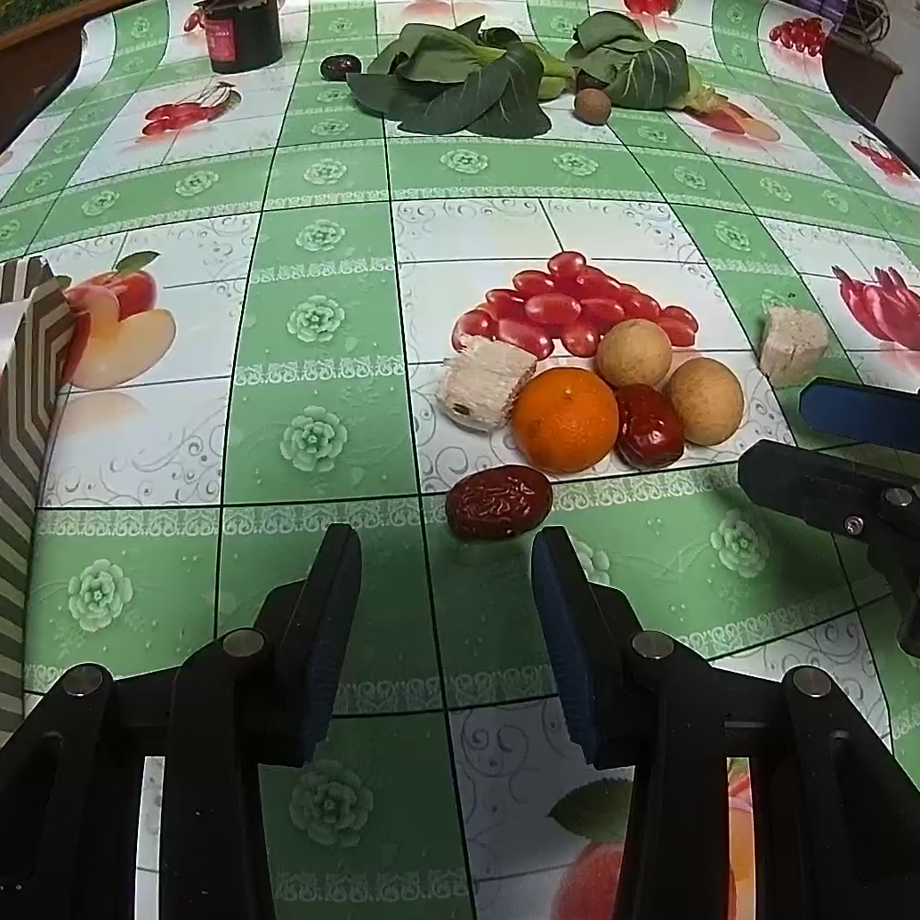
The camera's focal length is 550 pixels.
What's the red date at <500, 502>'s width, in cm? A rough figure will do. 2
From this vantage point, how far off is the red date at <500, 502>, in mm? 139
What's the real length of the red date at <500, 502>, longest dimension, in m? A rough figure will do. 0.03
